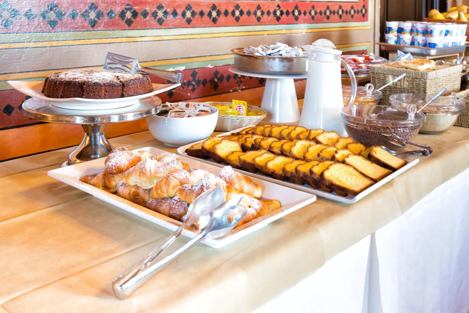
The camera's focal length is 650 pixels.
> Can you estimate how long the round sponge cake is in feet?
0.8 ft.
> So how long's the silver serving tongs near <195, 221> in feet?
0.9 ft.
> Identify the one closer to the camera: the white thermal carafe or the round sponge cake.
The round sponge cake.
